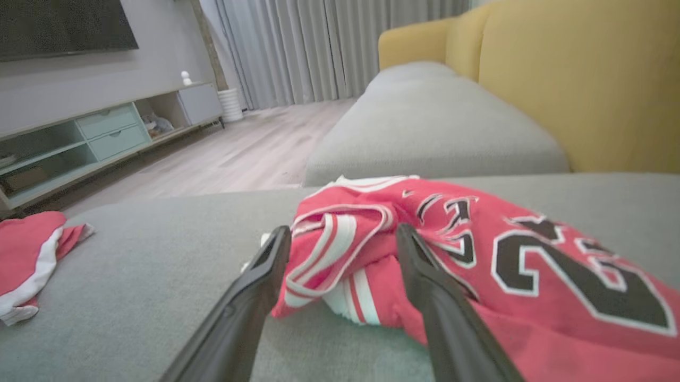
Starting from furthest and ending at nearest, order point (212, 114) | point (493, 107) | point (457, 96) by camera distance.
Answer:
1. point (212, 114)
2. point (457, 96)
3. point (493, 107)

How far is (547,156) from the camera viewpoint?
0.491m

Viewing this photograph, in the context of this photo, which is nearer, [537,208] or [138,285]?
[138,285]

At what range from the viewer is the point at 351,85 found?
329.7cm

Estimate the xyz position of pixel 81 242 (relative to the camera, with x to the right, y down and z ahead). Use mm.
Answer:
(-361, 42, 351)

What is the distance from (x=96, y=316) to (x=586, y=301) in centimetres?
35.5

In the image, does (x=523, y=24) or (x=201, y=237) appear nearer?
(x=201, y=237)

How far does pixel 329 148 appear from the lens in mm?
624

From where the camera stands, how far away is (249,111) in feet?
11.716

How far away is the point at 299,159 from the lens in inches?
63.81

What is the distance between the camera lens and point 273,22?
309.6 cm

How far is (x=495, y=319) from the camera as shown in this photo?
134 mm

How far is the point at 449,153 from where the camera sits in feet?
1.703

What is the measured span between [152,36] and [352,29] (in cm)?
204.6

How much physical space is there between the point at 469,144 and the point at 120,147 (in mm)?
2245

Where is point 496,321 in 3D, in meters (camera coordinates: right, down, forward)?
(0.080, 0.056, 0.133)

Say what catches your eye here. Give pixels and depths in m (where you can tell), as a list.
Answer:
- low cabinet [107,133]: 1.723 m
- jersey [26,243]

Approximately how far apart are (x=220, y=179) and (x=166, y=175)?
1.784 feet
